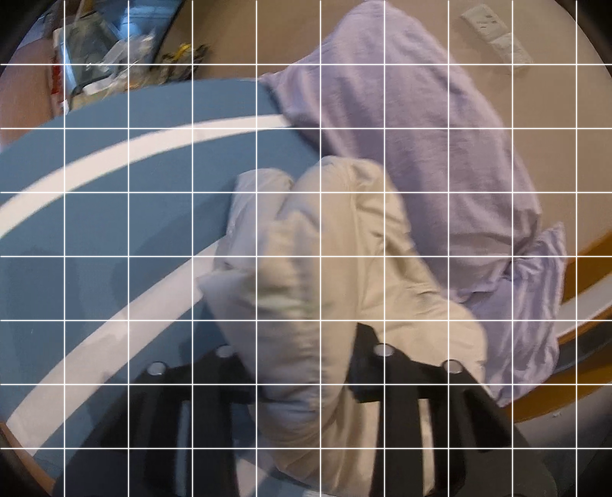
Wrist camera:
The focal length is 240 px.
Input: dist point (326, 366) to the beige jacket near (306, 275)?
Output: 0.032 m.
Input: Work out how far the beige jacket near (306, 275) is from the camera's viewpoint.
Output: 0.074 m.
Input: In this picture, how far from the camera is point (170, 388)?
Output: 0.061 m.
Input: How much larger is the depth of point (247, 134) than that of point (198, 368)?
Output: 0.195 m.
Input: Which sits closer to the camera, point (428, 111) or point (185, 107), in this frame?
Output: Point (185, 107).
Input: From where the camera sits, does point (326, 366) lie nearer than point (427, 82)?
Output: Yes.
